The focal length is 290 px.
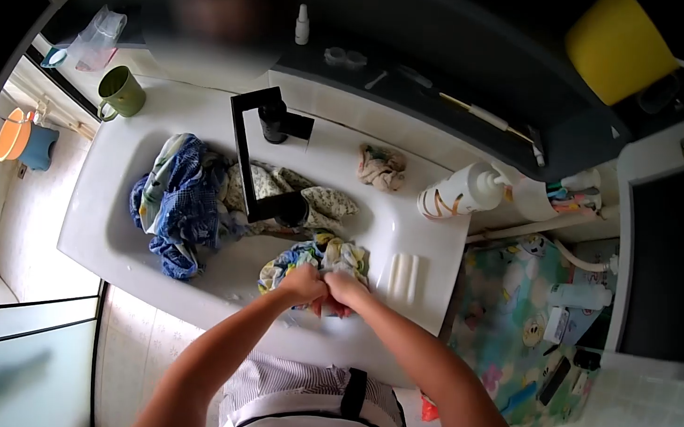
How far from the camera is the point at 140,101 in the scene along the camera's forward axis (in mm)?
501

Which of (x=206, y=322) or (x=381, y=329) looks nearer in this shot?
(x=381, y=329)

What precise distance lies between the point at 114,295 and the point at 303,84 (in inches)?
59.22

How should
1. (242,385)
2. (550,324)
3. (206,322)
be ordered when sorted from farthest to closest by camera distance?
1. (550,324)
2. (206,322)
3. (242,385)

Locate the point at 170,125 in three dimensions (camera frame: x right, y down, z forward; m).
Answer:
(-0.366, -0.196, 0.520)

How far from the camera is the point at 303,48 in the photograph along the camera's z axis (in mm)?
306

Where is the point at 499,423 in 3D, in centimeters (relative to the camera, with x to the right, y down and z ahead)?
(18.6, 23.4, 22.5)

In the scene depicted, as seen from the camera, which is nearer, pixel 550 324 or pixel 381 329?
pixel 381 329

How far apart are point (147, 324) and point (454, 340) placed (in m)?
1.441

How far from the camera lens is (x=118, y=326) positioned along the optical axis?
1.125 m

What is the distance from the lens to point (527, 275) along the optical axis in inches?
24.80

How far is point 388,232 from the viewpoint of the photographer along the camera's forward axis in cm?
58.0

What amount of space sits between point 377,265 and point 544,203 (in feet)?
1.186

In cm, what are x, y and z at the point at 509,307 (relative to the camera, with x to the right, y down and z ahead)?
(45.2, 24.2, 64.3)

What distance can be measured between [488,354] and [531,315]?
154 mm

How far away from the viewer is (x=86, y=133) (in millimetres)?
1030

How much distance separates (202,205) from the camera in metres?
0.504

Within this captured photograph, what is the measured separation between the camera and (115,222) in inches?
18.62

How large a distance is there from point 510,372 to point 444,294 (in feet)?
1.108

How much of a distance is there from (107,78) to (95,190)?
25.5 cm

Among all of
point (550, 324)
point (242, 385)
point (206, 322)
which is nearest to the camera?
point (242, 385)

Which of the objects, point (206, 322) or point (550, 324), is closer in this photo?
point (206, 322)

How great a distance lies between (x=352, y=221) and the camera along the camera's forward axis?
0.629 meters
